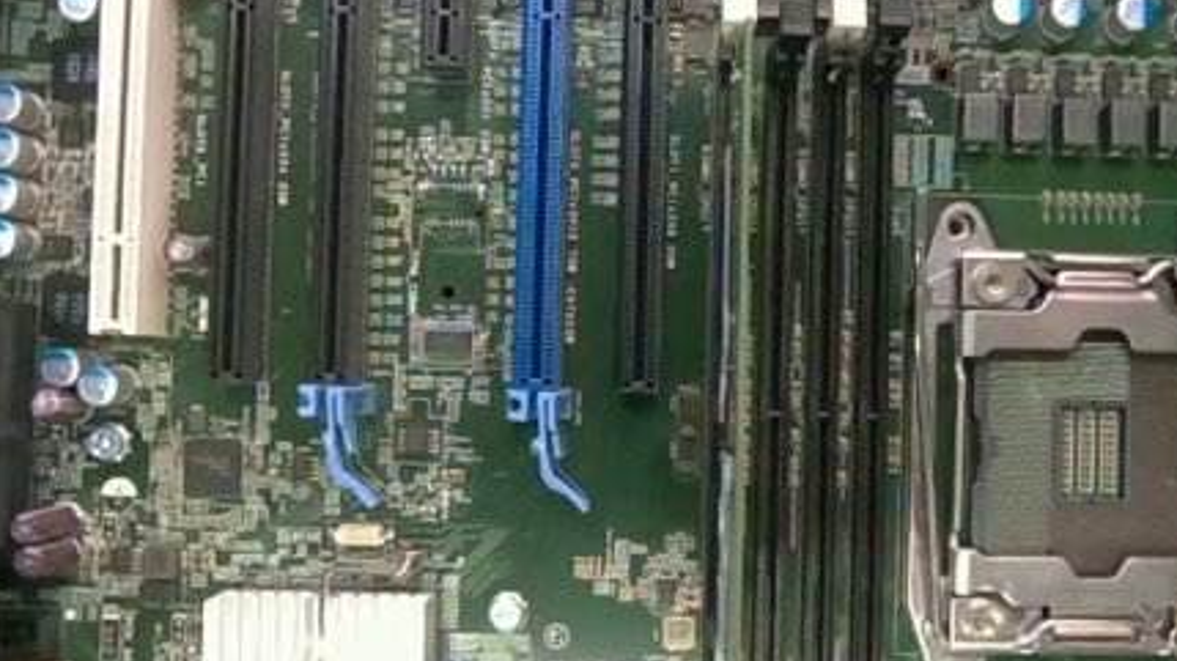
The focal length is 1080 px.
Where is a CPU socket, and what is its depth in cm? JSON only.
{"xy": [1090, 445], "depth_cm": 22.8}
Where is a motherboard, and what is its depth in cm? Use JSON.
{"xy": [829, 231], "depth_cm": 22.8}
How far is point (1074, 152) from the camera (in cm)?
23.0
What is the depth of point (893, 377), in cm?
22.8
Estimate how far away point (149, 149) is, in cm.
21.4
